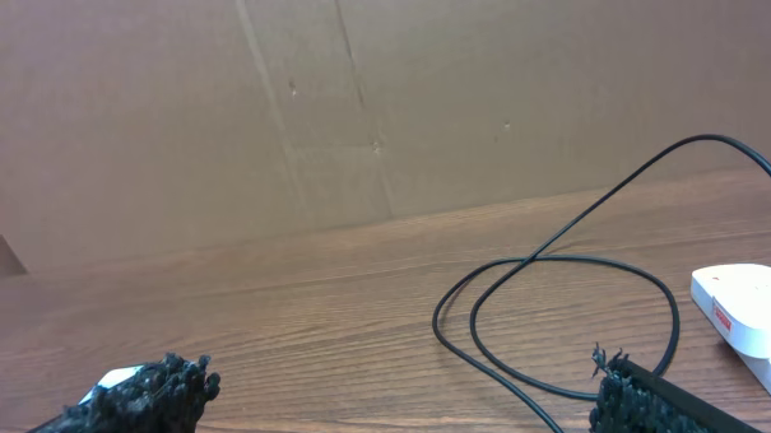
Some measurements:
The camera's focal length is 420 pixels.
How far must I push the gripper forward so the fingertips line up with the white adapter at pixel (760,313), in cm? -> 14.7 centimeters
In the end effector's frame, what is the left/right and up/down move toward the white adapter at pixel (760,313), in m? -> 0.228 meters right, 0.089 meters down
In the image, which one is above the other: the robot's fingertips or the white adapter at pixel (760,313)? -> the white adapter at pixel (760,313)
